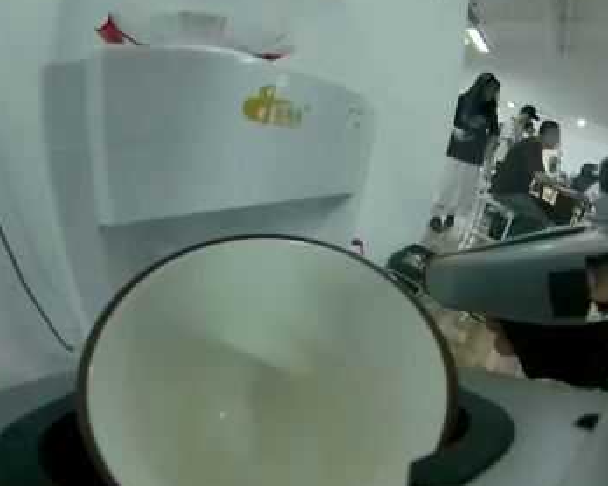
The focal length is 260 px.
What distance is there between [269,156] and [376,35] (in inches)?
26.78

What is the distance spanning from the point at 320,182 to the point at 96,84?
0.607 ft

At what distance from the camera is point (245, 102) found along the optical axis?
153 millimetres

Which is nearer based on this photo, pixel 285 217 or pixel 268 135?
pixel 268 135

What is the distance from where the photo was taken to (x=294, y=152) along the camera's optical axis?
0.199 metres

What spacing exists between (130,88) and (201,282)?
11.0 centimetres

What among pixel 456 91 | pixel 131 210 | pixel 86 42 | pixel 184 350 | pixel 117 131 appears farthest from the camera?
pixel 456 91

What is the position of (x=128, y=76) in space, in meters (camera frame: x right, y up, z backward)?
(-0.087, 0.086, -0.101)

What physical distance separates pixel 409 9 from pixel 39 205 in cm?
106.0

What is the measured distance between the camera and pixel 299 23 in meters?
0.431

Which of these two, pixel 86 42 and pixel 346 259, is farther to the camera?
pixel 86 42

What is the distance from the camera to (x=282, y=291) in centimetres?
9.3

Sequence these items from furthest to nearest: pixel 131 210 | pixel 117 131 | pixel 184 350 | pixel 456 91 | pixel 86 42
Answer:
1. pixel 456 91
2. pixel 86 42
3. pixel 131 210
4. pixel 117 131
5. pixel 184 350

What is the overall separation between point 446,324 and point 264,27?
1472 millimetres

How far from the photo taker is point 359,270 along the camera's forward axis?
9.2cm

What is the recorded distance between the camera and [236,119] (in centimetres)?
15.4

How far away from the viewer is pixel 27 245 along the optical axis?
0.251 meters

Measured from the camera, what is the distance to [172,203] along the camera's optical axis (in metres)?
0.148

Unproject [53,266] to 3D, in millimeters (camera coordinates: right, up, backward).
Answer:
(-371, -42, -289)

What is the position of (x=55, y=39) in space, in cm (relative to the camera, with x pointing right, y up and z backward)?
(-26.4, 22.4, -16.1)

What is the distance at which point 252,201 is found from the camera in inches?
7.50

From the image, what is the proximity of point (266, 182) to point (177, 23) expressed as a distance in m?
0.159
